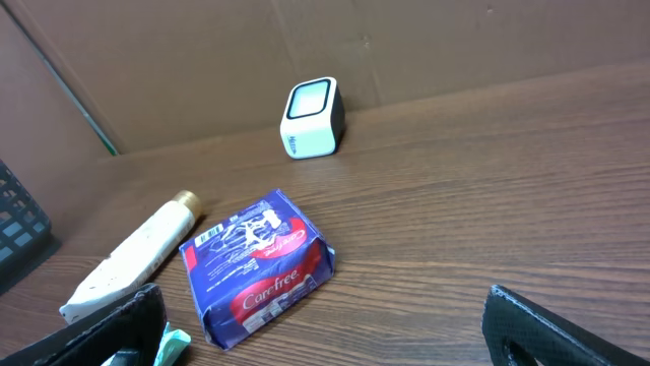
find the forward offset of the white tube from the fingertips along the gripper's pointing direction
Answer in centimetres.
approximately 23.2 centimeters
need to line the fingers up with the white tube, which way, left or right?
left
